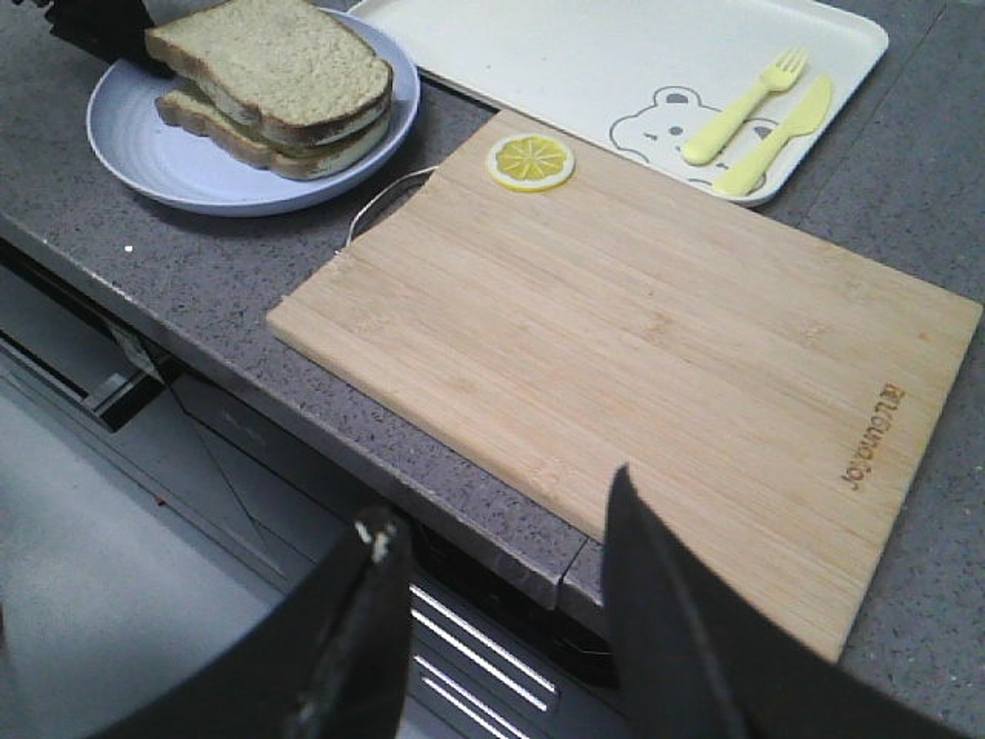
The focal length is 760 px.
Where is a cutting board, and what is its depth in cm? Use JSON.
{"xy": [596, 324], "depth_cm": 42.2}
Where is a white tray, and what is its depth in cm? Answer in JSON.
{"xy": [627, 76], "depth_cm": 58.8}
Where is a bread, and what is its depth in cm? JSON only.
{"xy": [279, 65], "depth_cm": 50.9}
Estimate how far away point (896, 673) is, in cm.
32.6
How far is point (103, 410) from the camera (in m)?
0.681
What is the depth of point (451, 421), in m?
0.385
